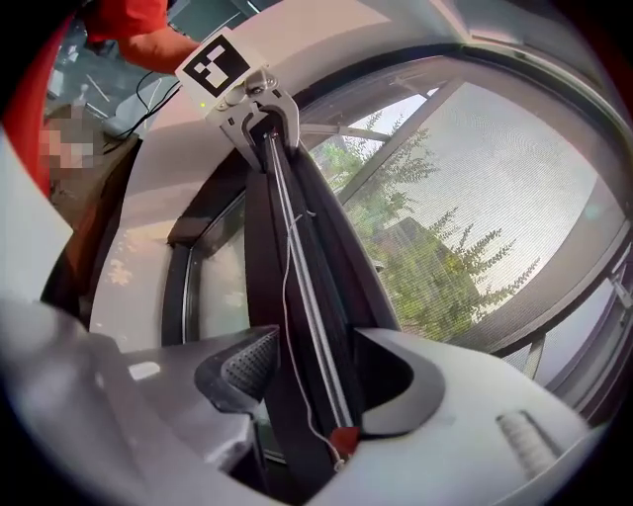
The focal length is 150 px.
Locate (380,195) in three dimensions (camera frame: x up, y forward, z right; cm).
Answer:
(20.6, 48.1, 22.6)

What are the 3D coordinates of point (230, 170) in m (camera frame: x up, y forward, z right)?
(0.266, 0.404, -0.270)

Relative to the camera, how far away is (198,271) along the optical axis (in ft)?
1.77

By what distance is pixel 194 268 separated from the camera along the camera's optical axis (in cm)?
55.1

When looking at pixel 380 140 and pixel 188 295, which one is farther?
pixel 188 295

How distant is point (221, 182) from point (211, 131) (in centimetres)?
16.9

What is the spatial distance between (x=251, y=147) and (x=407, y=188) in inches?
17.86

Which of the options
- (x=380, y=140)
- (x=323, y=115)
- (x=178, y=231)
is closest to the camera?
(x=323, y=115)

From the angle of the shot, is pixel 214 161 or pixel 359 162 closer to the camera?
pixel 214 161

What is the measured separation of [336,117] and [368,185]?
0.859 ft

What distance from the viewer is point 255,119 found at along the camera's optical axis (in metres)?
0.29

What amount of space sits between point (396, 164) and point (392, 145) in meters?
0.07

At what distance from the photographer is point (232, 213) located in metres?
0.49

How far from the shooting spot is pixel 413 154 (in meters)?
0.38

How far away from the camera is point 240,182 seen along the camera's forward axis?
45.2cm

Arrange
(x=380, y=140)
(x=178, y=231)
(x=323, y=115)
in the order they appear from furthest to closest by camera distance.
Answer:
1. (x=178, y=231)
2. (x=380, y=140)
3. (x=323, y=115)

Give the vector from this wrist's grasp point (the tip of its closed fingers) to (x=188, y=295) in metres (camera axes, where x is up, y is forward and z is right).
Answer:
(-0.117, 0.392, -0.519)

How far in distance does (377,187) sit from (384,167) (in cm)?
7.6

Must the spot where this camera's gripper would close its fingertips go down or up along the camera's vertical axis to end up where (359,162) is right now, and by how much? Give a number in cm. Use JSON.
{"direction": "up", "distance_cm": 39.3}

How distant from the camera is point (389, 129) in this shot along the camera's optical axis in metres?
0.39

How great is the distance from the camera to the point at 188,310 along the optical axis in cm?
47.1

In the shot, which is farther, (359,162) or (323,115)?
(359,162)

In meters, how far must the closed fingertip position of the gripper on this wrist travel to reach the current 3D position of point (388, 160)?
0.57

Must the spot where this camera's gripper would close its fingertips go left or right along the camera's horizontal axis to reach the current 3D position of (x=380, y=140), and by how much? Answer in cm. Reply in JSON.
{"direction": "right", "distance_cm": 22.9}

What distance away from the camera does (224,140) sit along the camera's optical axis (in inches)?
12.57

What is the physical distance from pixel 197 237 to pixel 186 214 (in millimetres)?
146

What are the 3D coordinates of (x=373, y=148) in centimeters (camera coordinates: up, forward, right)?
(37.2, 44.7, 20.3)
